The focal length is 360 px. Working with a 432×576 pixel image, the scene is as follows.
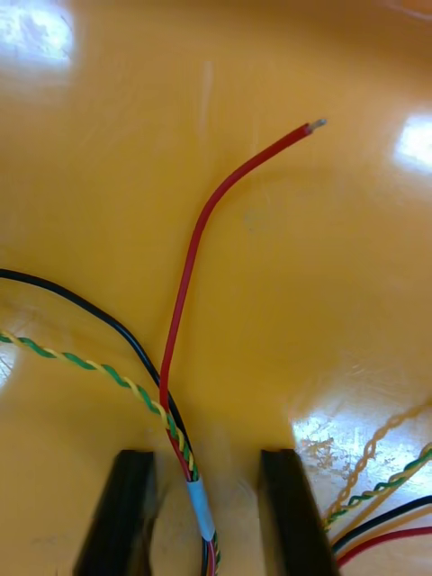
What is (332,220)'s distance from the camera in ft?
0.25

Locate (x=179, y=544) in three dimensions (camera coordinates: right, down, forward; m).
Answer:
(-0.009, 0.078, 0.106)

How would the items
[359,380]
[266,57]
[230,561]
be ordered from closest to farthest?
[266,57], [359,380], [230,561]

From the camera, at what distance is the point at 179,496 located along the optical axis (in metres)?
0.10

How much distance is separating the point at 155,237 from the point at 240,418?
0.05m

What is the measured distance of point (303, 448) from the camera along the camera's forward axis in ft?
0.31

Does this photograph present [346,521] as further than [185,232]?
Yes

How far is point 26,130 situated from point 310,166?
0.06 metres

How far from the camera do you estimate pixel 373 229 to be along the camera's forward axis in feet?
0.25

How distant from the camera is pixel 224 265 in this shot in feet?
0.26

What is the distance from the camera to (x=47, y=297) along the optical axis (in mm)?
82

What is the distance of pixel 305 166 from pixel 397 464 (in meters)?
0.09

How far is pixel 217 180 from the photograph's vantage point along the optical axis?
0.07m

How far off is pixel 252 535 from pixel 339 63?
0.12m

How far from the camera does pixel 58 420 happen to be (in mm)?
92

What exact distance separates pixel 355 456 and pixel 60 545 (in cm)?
9.1

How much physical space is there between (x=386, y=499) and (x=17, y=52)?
0.14m

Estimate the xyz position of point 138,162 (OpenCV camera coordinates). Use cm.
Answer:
(-1.4, -2.6, 7.3)

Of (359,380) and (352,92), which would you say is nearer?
(352,92)

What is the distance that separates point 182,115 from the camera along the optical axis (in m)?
0.07

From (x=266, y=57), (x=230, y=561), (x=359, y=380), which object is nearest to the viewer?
(x=266, y=57)

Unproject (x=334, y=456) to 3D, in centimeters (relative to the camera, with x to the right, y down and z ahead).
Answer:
(3.4, 4.6, 9.6)

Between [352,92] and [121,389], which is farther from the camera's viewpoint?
[121,389]
